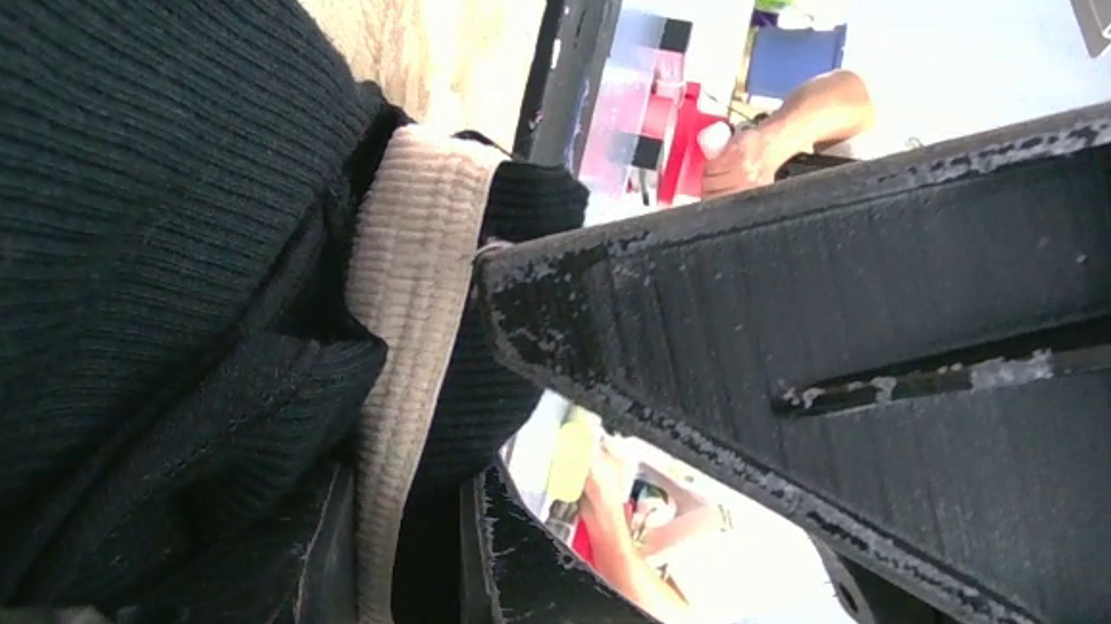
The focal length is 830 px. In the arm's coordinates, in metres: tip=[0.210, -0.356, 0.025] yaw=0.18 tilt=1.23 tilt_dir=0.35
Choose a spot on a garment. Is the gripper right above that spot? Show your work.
Garment: at (12, 141)
Where the gripper would land: (337, 424)
Gap right in the image ≈ -0.048 m
Gap up in the image ≈ 0.081 m
Image right, in the arm's axes = (cos(yaw), sin(yaw)) = (cos(0.18), sin(0.18)) = (0.984, 0.179)
Image up, in the arm's axes = (-sin(yaw), cos(yaw)) = (-0.179, 0.984)
Move = gap right × image right + gap up × image up = -0.048 × (0.984, 0.179) + 0.081 × (-0.179, 0.984) = (-0.062, 0.071) m
New position = tip + move = (0.210, -0.356) + (-0.062, 0.071) = (0.148, -0.285) m
Length of the move = √((-0.062)² + 0.071²) = 0.094 m
Lined up (within 0.02 m)? 0.094 ≥ 0.02, so no
